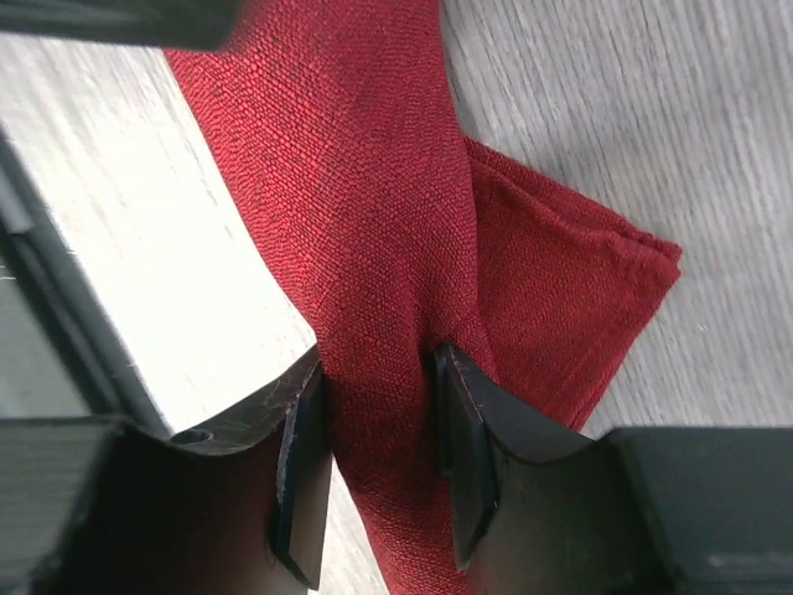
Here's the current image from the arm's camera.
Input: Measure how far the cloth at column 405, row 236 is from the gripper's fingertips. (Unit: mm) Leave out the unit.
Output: 49
